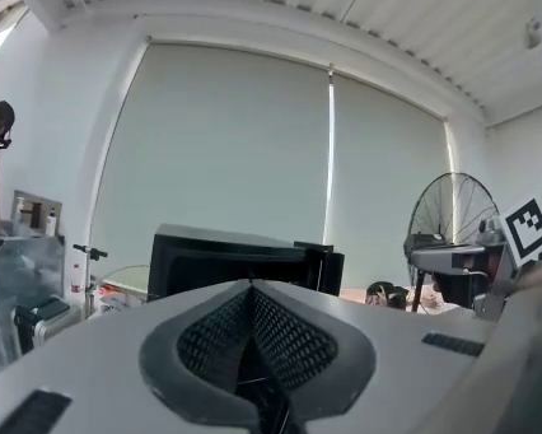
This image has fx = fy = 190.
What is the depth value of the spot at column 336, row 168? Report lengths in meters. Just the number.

1.523

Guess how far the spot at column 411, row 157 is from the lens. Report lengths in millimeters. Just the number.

1733

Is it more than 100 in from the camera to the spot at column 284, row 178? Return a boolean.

false

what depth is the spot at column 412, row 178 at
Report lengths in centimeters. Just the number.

173.1

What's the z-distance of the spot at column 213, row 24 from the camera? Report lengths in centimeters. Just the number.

111.1

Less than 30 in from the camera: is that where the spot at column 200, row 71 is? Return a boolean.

false

